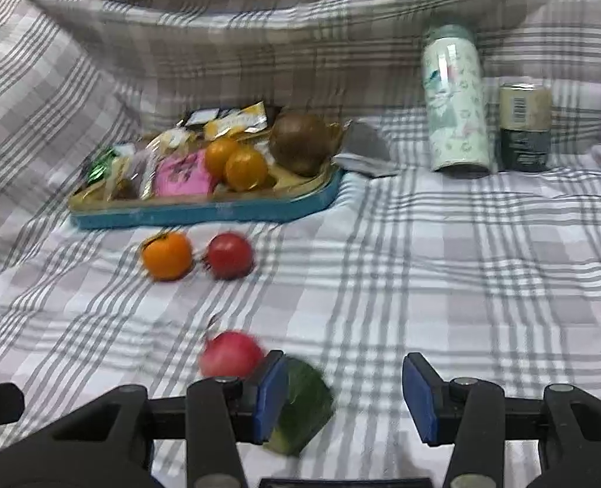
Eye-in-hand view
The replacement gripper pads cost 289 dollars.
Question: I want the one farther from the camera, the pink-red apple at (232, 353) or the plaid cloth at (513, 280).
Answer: the plaid cloth

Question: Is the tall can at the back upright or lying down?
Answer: Standing upright

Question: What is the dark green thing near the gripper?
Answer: It is a rounded, dark green object that looks like a fruit or vegetable.

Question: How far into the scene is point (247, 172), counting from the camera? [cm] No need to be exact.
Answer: about 37 cm

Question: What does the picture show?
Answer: A robot gripper is over a plaid cloth with fruit-like items, a tray of snacks and fruit, and two cans at the back.

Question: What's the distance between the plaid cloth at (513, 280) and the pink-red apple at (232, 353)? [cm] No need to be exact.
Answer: about 19 cm

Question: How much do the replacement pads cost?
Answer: 289 dollars

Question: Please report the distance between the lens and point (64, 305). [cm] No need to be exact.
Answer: about 33 cm

